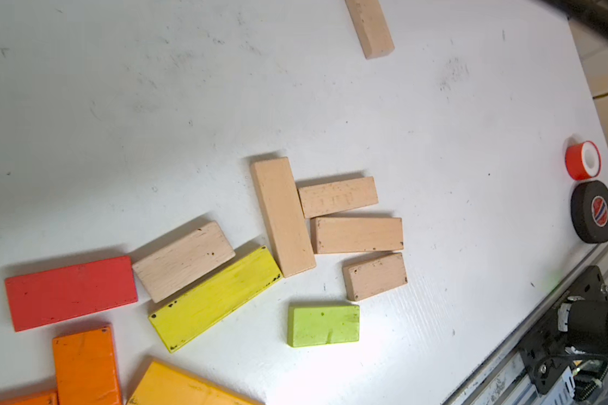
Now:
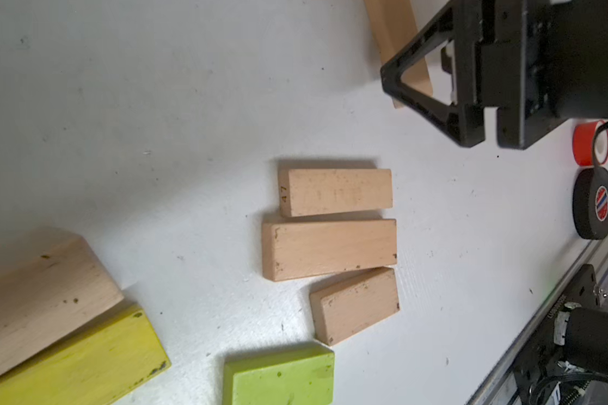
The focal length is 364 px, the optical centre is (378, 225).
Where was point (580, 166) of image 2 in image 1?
[576, 180]
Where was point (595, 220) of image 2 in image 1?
[593, 226]
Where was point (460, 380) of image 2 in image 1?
[466, 349]
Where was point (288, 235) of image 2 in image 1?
[326, 224]
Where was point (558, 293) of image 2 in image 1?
[562, 289]
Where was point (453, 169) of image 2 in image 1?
[449, 184]
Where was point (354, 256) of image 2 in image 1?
[371, 242]
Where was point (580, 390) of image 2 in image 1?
[597, 381]
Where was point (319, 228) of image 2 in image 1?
[346, 220]
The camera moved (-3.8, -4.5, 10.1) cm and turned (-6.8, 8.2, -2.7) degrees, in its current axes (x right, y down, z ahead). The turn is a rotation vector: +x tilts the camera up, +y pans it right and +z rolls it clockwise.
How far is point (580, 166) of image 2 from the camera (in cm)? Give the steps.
Same point in image 1: (576, 180)
Lens distortion: small
Corrected for the turn = (576, 180) rotated by (6.8, -8.2, 2.7) degrees = (519, 147)
Shift in x = 519 - 580 = -61 px
Pixels from centre = 519 - 378 = 141 px
Depth = (focal length × move right - pixels from centre × move ahead) / shift = (364 × (-3.8) - 141 × 10.1) / (-61) = (-1383.2 - 1424.1) / (-61) = -2807.3 / (-61) = 46.0 cm
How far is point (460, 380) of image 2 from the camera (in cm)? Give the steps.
Same point in image 1: (466, 349)
Lens distortion: small, but non-square pixels can throw off triangulation
Estimated depth ≈ 31.5 cm
